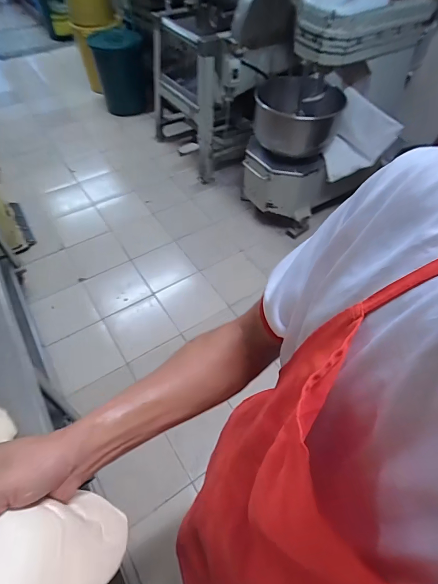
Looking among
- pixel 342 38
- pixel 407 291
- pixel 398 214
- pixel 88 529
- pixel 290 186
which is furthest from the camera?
pixel 290 186

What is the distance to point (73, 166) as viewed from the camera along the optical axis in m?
2.509

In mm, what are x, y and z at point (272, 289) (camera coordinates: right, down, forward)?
(57, -2, 358)

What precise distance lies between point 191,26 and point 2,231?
163.4 cm

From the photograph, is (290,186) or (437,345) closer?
(437,345)

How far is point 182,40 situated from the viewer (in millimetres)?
2108

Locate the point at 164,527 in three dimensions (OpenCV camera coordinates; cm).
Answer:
(-19.6, 85.3, 122.3)

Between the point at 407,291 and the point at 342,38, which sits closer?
the point at 407,291

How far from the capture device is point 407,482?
0.598 ft

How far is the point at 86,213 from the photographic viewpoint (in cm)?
225.3

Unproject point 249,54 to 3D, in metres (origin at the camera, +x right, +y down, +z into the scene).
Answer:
(0.164, -1.284, 1.824)

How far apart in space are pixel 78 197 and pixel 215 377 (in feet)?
7.715

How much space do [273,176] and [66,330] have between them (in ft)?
4.405

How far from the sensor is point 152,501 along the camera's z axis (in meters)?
1.235

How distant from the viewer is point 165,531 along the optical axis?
1.220 m

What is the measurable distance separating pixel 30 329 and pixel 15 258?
0.452 meters

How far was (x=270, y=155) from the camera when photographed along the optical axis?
1.698 meters

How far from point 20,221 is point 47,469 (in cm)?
221.8

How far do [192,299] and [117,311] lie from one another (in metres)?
0.406

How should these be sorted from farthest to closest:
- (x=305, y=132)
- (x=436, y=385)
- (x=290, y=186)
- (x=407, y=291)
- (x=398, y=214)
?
(x=290, y=186) > (x=305, y=132) > (x=398, y=214) > (x=407, y=291) > (x=436, y=385)

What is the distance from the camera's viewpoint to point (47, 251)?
6.688 ft

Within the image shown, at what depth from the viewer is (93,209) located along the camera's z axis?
7.447 feet

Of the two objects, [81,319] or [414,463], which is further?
[81,319]
